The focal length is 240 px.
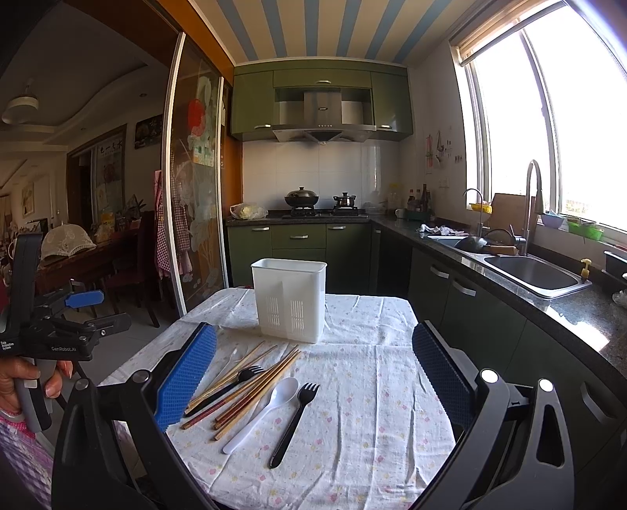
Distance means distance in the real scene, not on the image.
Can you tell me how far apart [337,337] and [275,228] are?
1.655 m

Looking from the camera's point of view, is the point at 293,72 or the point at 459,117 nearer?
the point at 459,117

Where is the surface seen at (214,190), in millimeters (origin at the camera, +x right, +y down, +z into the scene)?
(-800, -567, 1829)

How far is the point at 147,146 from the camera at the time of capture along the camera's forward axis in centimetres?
232.0

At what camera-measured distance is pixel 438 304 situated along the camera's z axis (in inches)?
34.87

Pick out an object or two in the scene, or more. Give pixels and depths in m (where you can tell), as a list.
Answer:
- white flowered cloth [372,392]: 0.332 m
- white slotted utensil holder [290,300]: 0.459 m
- white spoon [263,414]: 0.288 m
- sink [533,271]

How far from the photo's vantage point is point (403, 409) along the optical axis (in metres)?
0.289

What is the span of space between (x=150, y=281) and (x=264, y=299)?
1.706m

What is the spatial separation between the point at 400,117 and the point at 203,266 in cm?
219.0

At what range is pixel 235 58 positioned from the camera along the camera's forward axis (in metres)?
1.630

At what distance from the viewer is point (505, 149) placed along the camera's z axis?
1.035 meters

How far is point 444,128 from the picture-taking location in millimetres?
1518

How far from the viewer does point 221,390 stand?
33.5 cm

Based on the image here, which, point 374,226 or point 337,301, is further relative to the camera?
point 374,226

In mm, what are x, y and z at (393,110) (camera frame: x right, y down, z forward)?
(791, -1431, 1911)

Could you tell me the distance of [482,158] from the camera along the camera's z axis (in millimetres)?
1290

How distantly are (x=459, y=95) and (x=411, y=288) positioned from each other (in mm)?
1464

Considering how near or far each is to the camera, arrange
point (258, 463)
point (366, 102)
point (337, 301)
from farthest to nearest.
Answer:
point (366, 102)
point (337, 301)
point (258, 463)
